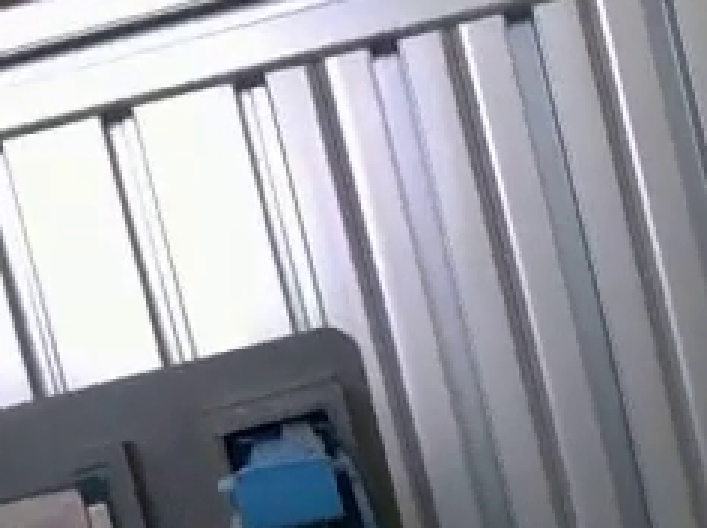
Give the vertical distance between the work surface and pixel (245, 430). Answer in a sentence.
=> It's 1.5 cm up.
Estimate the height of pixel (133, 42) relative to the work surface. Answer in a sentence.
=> It's 0.0 cm up.
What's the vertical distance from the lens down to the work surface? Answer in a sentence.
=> It's 33.3 cm up.
